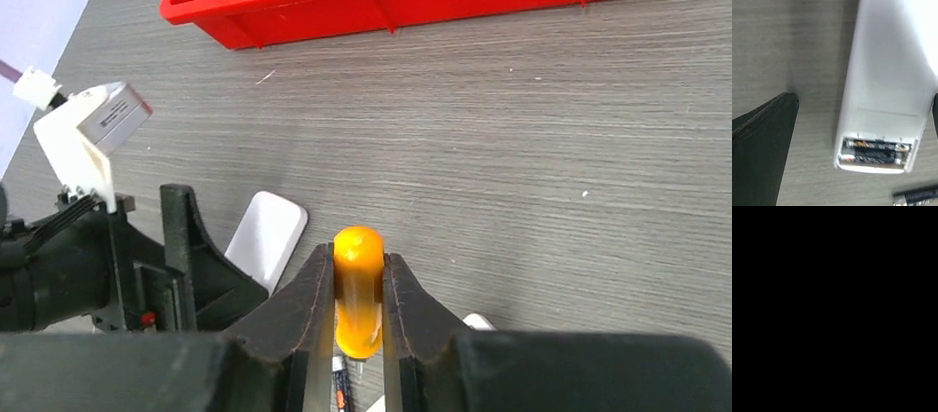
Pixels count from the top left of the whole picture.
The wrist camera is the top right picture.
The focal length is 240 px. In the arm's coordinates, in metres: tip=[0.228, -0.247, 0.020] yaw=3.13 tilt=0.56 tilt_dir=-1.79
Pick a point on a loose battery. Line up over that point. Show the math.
Loose battery: at (919, 197)
Going straight down, the gripper lands at: (864, 101)
Offset right in the image ≈ 0.044 m
Offset up in the image ≈ -0.088 m
Image right, in the arm's axes = (cos(yaw), sin(yaw)) = (cos(3.13), sin(3.13)) = (-1.000, 0.012)
Image up, in the arm's axes = (-sin(yaw), cos(yaw)) = (-0.012, -1.000)
Move = offset right · image right + offset up · image up = 0.044 · (-1.000, 0.012) + (-0.088) · (-0.012, -1.000) = (-0.043, 0.089) m
Goal = tip + move = (0.228, -0.247) + (-0.043, 0.089) = (0.185, -0.158) m
Distance to move = √((-0.043)² + 0.089²) = 0.099 m
Lined up to begin with (within 0.02 m)? 0.099 ≥ 0.02, so no
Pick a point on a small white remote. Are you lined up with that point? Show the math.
Small white remote: at (900, 57)
Going straight down, the gripper lands at: (864, 101)
Offset right in the image ≈ 0.019 m
Offset up in the image ≈ 0.030 m
Image right, in the arm's axes = (cos(yaw), sin(yaw)) = (cos(3.13), sin(3.13)) = (-1.000, 0.012)
Image up, in the arm's axes = (-sin(yaw), cos(yaw)) = (-0.012, -1.000)
Move = offset right · image right + offset up · image up = 0.019 · (-1.000, 0.012) + 0.030 · (-0.012, -1.000) = (-0.019, -0.030) m
Goal = tip + move = (0.228, -0.247) + (-0.019, -0.030) = (0.209, -0.277) m
Distance to move = √((-0.019)² + (-0.030)²) = 0.036 m
Lined up (within 0.02 m)? 0.036 ≥ 0.02, so no
